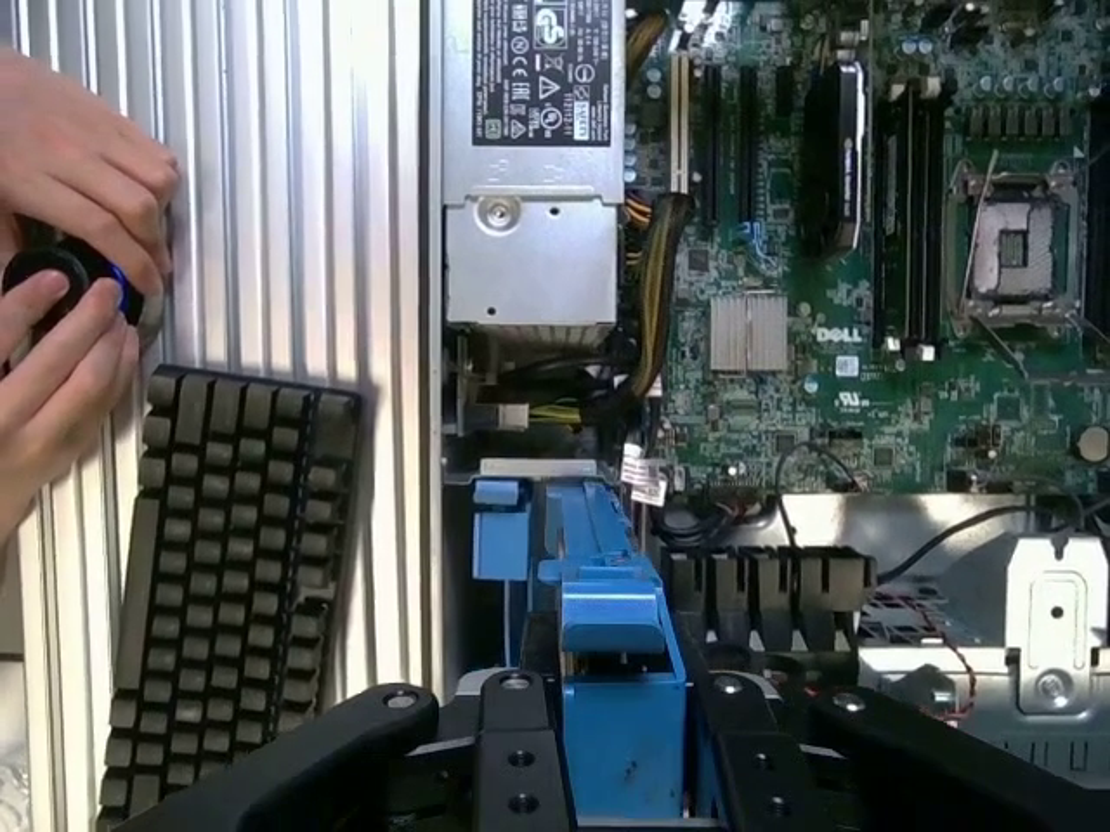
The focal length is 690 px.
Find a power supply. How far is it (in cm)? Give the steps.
Location: (529, 174)
Endpoints: (441, 173), (623, 173)
Apparent span = 623 - 441 = 182 px
Real span ≈ 6.6 cm
Distance = focal length * real span / apparent span = 690 * 6.6 / 182 = 25.0 cm
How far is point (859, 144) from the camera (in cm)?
32.4
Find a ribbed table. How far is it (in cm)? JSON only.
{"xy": [349, 208], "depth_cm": 42.0}
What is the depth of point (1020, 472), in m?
0.40
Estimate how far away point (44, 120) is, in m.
0.36
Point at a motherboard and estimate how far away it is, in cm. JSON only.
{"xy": [833, 295], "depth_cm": 39.6}
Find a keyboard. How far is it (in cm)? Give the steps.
Location: (228, 574)
Endpoints: (124, 597), (329, 622)
Apparent span = sqrt((329 - 124)^2 + (622 - 597)^2) = 207 px
Real span ≈ 12.0 cm
Distance = focal length * real span / apparent span = 690 * 12.0 / 207 = 40.0 cm
